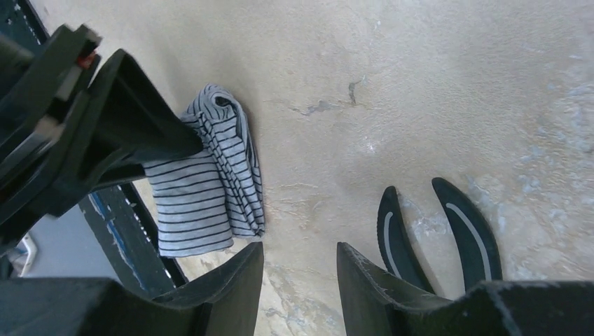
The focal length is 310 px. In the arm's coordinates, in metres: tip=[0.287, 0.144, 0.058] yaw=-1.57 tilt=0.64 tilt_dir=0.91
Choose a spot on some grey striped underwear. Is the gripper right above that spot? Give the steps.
Grey striped underwear: pixel (206, 185)
Spot straight below the gripper: (341, 203)
Error right in the picture ~ -0.091 m
Error up in the picture ~ 0.002 m
Picture right, in the arm's axes = (cos(yaw), sin(yaw)) = (cos(-1.57), sin(-1.57)) = (0.001, -1.000)
Picture up, in the arm's axes = (-sin(yaw), cos(yaw)) = (1.000, 0.001)
Move = error right * picture right + error up * picture up = -0.091 * (0.001, -1.000) + 0.002 * (1.000, 0.001) = (0.002, 0.091) m
Target = tip + move = (0.287, 0.144) + (0.002, 0.091) = (0.289, 0.235) m
Length of the move = sqrt(0.002**2 + 0.091**2) = 0.091 m
Lined up (within 0.02 m)? 0.091 >= 0.02, so no
